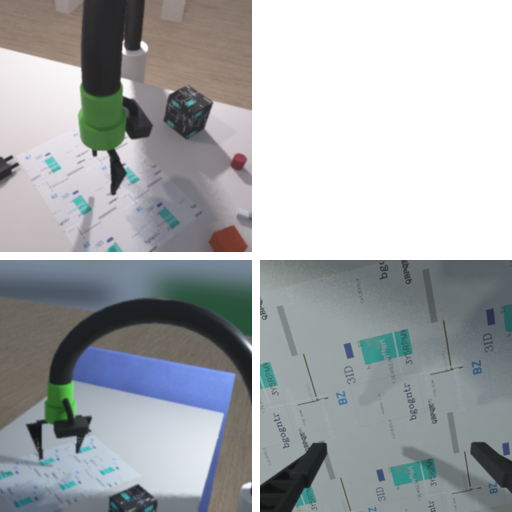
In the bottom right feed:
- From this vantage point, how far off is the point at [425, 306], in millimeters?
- Approx. 125 mm
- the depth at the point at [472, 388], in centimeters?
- Approx. 13.7 cm
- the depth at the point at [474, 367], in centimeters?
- Approx. 13.4 cm
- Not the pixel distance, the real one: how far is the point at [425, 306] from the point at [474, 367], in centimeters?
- Approx. 5.8 cm
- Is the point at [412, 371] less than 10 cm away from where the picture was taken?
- No
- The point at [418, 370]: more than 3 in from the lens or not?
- Yes
